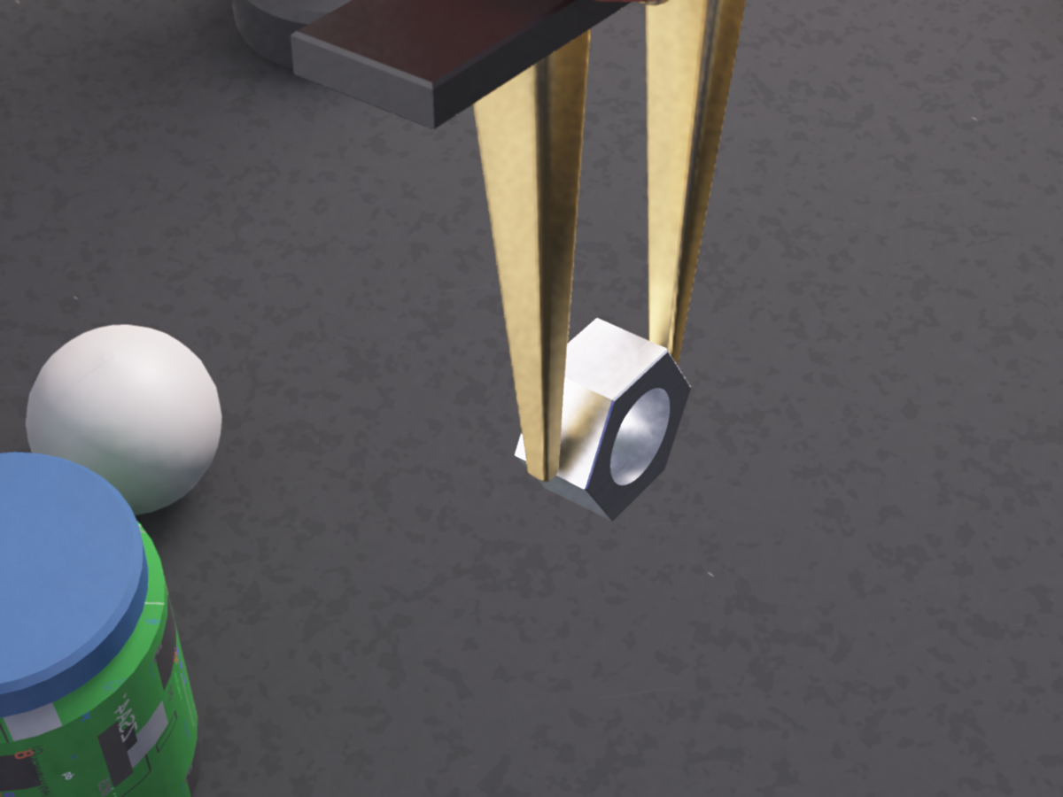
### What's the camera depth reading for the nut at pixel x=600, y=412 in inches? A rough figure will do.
11 inches

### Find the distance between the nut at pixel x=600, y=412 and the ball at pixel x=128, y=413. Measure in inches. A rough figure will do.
14 inches

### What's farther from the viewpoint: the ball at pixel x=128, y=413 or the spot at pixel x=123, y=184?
the spot at pixel x=123, y=184

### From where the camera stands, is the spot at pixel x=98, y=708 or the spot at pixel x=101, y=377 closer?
the spot at pixel x=98, y=708

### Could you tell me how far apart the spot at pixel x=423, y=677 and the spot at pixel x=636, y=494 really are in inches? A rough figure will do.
13 inches

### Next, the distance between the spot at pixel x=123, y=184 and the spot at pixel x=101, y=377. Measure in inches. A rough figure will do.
7 inches

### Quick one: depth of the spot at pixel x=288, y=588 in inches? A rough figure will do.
25 inches

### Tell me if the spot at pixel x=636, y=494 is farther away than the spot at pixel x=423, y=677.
no

